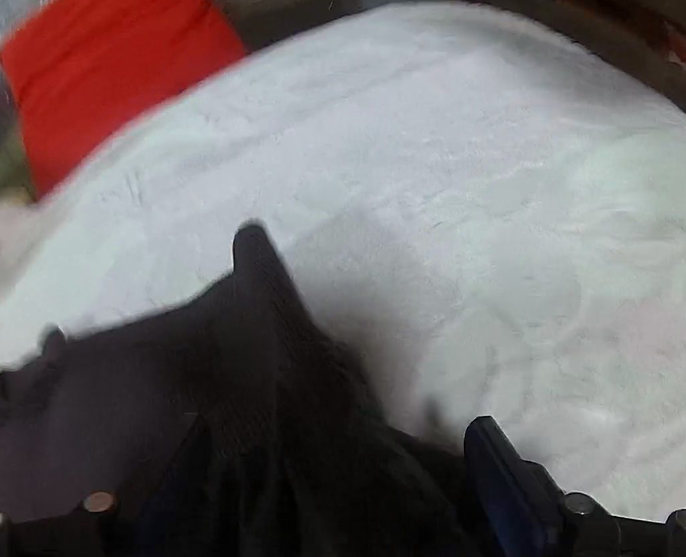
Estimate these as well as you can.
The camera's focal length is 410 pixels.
point 503,132 camera distance (millimetres) ... 231
sensor-to-point 587,4 distance (millimetres) ... 516
distance camera to point 298,200 (millimetres) ... 250
point 95,408-point 400,486 closer to camera ... point 400,486
closer one (point 100,247, point 411,291) ... point 411,291
